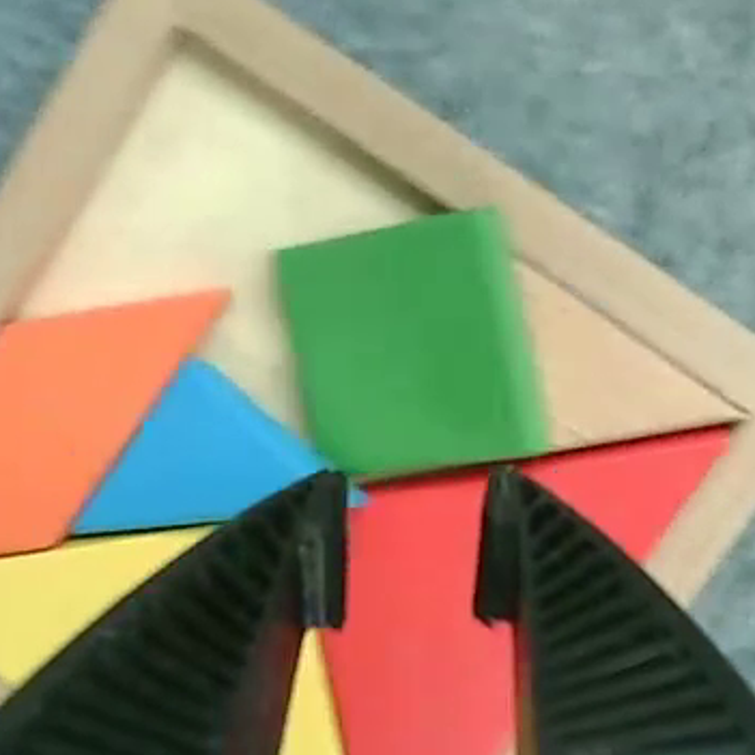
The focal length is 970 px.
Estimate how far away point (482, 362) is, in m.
0.138
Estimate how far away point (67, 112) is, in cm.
14.5
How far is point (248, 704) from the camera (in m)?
0.088
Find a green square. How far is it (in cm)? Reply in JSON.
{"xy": [411, 345], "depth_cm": 14.0}
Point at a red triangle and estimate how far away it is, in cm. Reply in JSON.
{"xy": [420, 674], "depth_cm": 15.0}
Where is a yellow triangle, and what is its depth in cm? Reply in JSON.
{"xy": [9, 609], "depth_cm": 15.1}
